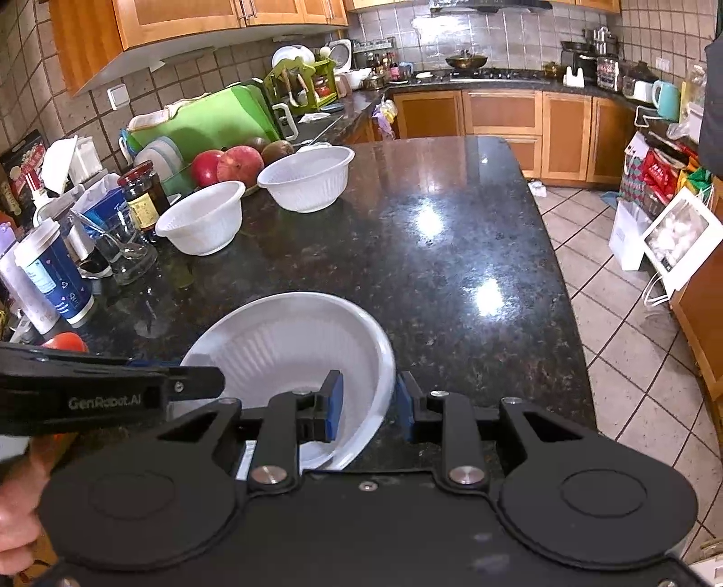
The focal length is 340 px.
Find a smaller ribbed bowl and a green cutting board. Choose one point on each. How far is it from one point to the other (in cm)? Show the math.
Smaller ribbed bowl: at (307, 180), depth ≈ 36.2 cm
Green cutting board: at (219, 121), depth ≈ 60.5 cm
Gap across the image ≈ 35.9 cm
Depth gap = 60.5 − 36.2 = 24.3 cm
Straight-line distance = √(gap across the image² + depth gap²) = √(35.9² + 24.3²) = 43.4 cm
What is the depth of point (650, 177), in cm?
136.1
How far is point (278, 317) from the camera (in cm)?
20.0
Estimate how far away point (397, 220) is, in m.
0.371
